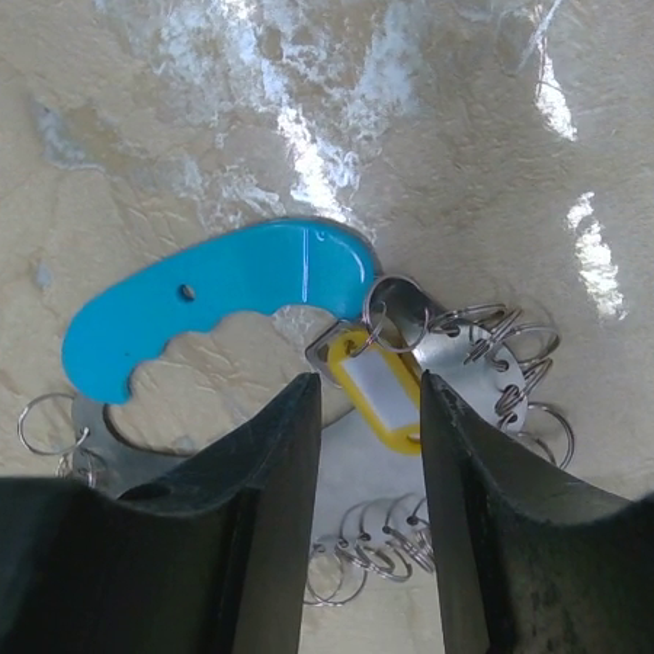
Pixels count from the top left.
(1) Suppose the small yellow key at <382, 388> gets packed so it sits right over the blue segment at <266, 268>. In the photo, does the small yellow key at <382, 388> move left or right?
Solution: left
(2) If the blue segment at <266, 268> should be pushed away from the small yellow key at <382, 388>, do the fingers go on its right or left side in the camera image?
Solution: right
